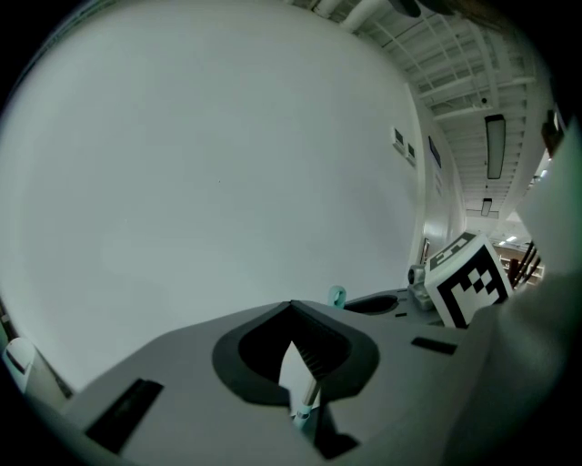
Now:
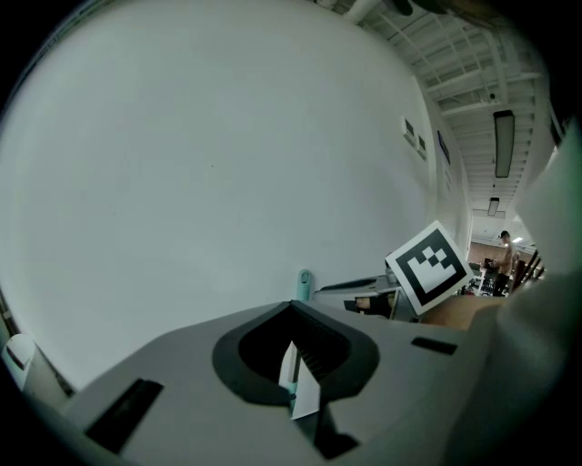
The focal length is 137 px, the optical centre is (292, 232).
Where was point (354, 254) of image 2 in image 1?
[343, 256]
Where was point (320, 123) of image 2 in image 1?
[313, 140]
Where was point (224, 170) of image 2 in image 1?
[230, 186]
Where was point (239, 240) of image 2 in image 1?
[244, 246]
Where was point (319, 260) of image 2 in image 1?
[312, 262]
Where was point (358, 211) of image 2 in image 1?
[347, 218]
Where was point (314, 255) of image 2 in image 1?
[307, 257]
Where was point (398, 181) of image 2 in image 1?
[386, 189]
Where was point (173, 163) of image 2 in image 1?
[184, 179]
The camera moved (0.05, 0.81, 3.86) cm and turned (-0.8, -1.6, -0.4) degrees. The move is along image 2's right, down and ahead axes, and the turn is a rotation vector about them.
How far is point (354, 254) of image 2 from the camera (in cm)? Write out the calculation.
Same point in image 1: (343, 256)
Lens distortion: small
Without the rotation = (343, 256) rotated by (0.8, 1.6, 0.4) degrees = (347, 255)
Shift in x = 347 − 354 = -7 px, too small to triangulate
Depth by eye ≈ 28.7 cm
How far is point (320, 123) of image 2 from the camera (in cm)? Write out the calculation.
Same point in image 1: (313, 140)
Lens distortion: too large to triangulate
Depth by eye ≈ 22.0 cm
